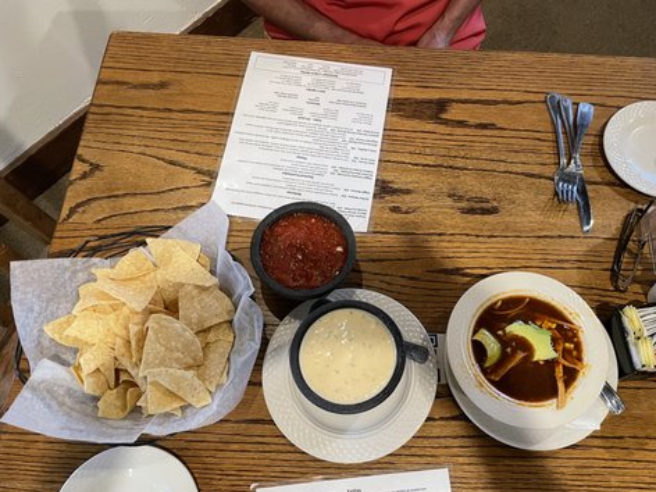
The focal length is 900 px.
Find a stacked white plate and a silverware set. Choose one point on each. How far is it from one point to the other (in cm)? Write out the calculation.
Stacked white plate: at (513, 412), depth ≈ 96.0 cm
Silverware set: at (571, 163), depth ≈ 116.3 cm
Difference in the image plane ≈ 31.0 cm
Depth difference = 116.3 - 96.0 = 20.3 cm
Straight-line distance = √(difference in the image plane² + depth difference²) = √(31.0² + 20.3²) = 37.1 cm
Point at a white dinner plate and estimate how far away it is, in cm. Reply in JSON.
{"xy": [363, 439], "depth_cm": 99.7}
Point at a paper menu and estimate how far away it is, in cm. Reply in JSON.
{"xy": [305, 136], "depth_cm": 118.8}
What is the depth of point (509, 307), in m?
1.028
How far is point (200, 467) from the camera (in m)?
0.996
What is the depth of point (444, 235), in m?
1.127
